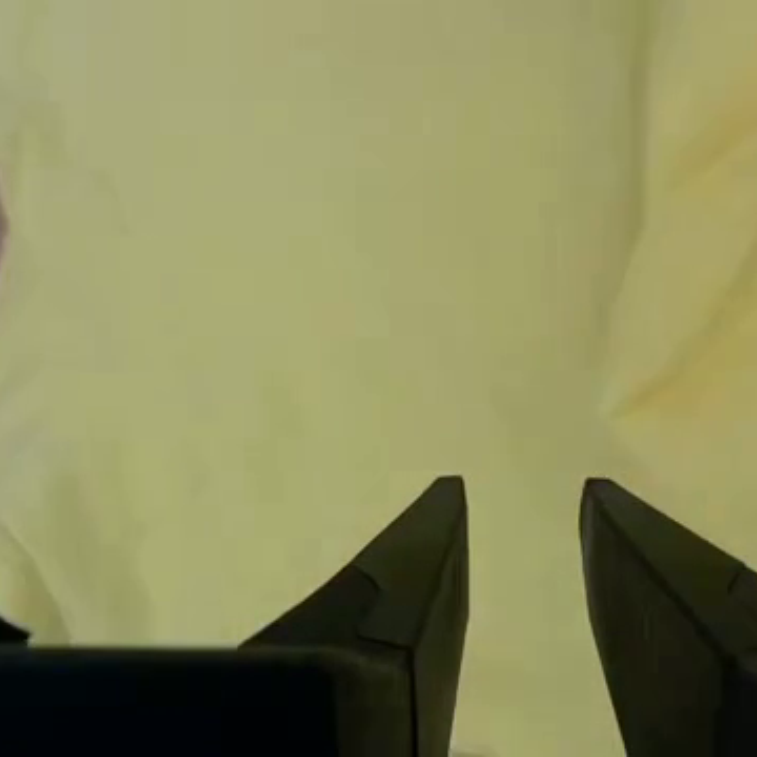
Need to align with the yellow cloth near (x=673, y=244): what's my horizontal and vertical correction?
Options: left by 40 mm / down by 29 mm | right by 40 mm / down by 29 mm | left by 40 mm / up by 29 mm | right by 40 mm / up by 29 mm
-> right by 40 mm / up by 29 mm
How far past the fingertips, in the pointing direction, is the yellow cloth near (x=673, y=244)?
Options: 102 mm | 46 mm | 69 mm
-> 69 mm
